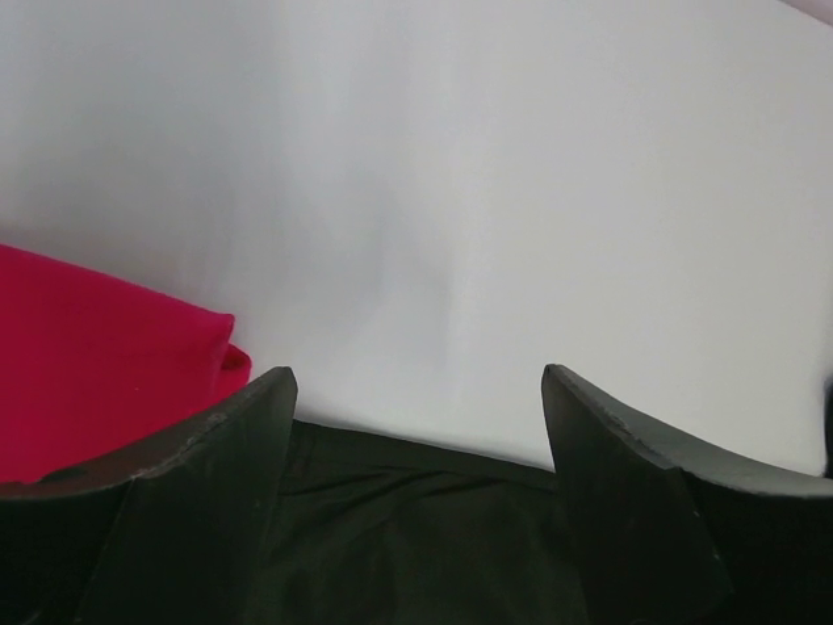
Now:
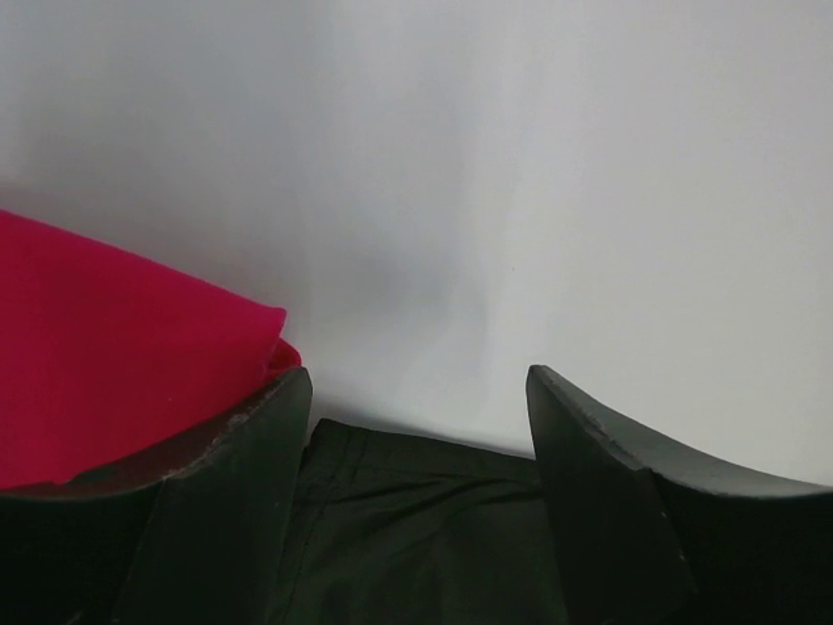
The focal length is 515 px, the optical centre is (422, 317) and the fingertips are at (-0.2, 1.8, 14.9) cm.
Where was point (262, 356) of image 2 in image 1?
[213, 358]
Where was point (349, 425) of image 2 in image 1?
[300, 421]
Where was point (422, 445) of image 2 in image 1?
[368, 440]
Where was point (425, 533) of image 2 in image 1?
[375, 523]
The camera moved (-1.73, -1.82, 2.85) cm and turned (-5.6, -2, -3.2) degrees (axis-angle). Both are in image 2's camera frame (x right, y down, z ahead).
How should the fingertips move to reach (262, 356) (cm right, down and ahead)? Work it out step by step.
Same point in image 1: (213, 358)
Lens distortion: small
Corrected for the turn = (213, 358) rotated by (5.6, 2, 3.2) degrees = (233, 296)
Shift in y = 296 - 356 = -60 px
Pixels from centre = 296 - 317 = -21 px
Depth = (focal length · move down - pixels from centre · move ahead) / shift = (515 · (-1.82) - (-21) · 2.85) / (-60) = (-937.3 - (-59.85)) / (-60) = -877.45 / (-60) = 14.6 cm
Right of the camera = (x - centre x) · depth / focal length = (262 - 422) · 14.6 / 515 = -4.5 cm
Down from the camera = (y - centre y) · depth / focal length = (356 - 317) · 14.6 / 515 = 1.1 cm
Offset = (right, down, depth) - fingertips = (-4.5, 1.1, 14.6) - (-0.2, 1.8, 14.9) = (-4.3, -0.7, -0.3) cm
If I closed now, would that point be between the fingertips? maybe
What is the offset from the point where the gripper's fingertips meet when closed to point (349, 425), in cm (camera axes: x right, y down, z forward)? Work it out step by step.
Same point in image 1: (300, 421)
Lens distortion: small
Corrected for the turn = (300, 421) rotated by (5.6, 2, 3.2) degrees = (316, 363)
Shift in y = 363 - 425 = -62 px
Pixels from centre = 363 - 317 = 46 px
Depth = (focal length · move down - pixels from centre · move ahead) / shift = (515 · (-1.82) - 46 · 2.85) / (-62) = (-937.3 - 131.1) / (-62) = -1068.4 / (-62) = 17.2 cm
Right of the camera = (x - centre x) · depth / focal length = (349 - 422) · 17.2 / 515 = -2.4 cm
Down from the camera = (y - centre y) · depth / focal length = (425 - 317) · 17.2 / 515 = 3.6 cm
Offset = (right, down, depth) - fingertips = (-2.4, 3.6, 17.2) - (-0.2, 1.8, 14.9) = (-2.2, 1.8, 2.3) cm
If I closed now, would that point be between the fingertips? no
